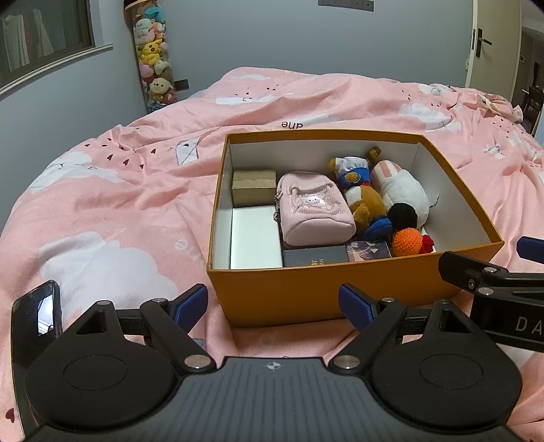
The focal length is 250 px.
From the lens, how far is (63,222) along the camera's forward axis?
0.730 ft

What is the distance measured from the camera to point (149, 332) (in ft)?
0.25

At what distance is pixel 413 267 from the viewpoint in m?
0.19

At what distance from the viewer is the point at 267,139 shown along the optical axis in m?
0.33

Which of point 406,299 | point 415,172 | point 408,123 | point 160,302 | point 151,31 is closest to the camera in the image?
point 160,302

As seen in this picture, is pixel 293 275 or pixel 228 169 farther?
pixel 228 169

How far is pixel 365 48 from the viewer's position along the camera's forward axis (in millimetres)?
1461

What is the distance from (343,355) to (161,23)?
2178mm

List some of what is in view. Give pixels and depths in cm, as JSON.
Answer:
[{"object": "patterned card box", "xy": [369, 251], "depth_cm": 29.9}, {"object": "orange knitted ball", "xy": [406, 242], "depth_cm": 28.5}, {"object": "open orange box", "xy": [306, 295], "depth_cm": 21.0}, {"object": "pink duvet", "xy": [119, 204], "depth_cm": 31.4}, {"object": "pink mini backpack", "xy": [315, 209], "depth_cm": 29.8}, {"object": "white plush", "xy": [401, 192], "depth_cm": 30.3}]

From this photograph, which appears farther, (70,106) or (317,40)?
(317,40)

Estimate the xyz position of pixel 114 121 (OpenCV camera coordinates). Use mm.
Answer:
(-1098, -735, 1407)

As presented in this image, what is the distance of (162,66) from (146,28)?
365 mm

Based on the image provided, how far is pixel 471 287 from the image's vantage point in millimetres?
102

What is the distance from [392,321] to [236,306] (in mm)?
164

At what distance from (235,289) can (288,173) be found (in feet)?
0.73

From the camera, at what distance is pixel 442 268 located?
0.432ft

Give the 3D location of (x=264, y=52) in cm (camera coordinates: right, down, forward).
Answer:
(-6.0, -133.3, 159.7)

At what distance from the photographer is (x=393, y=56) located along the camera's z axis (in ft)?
4.72
